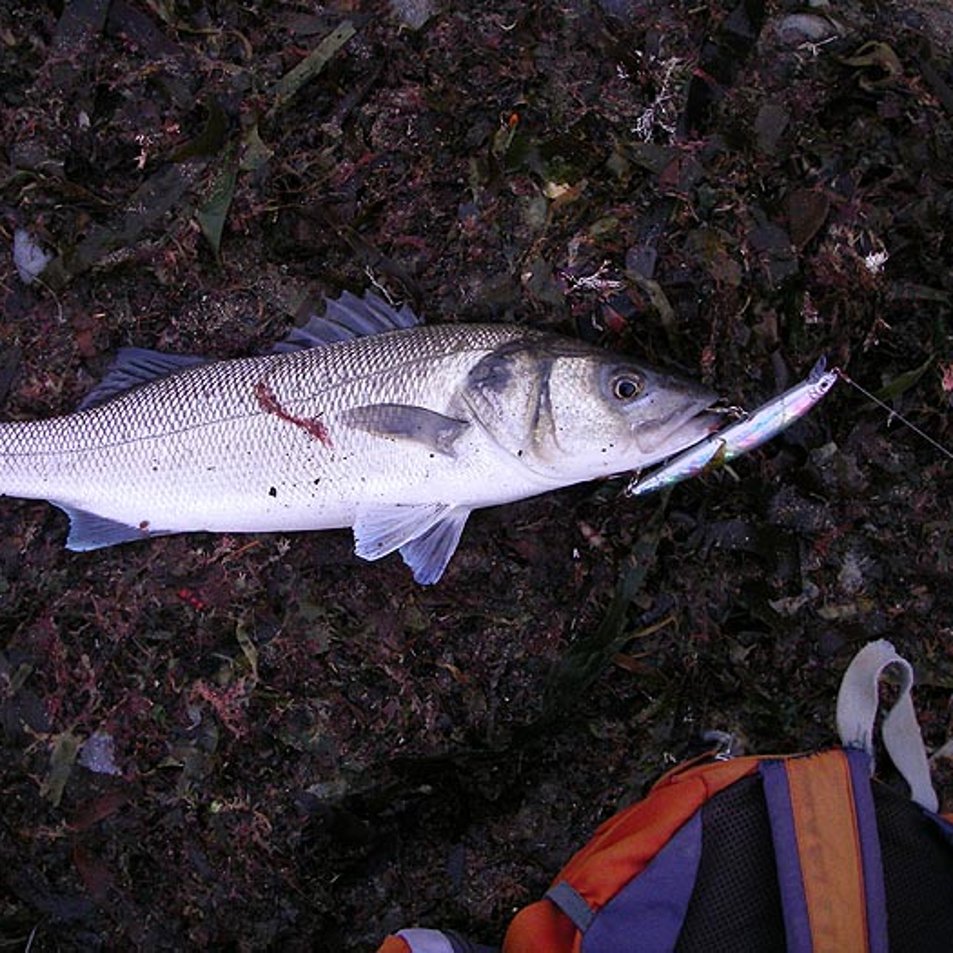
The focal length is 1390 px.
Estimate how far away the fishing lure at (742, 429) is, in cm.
84.6
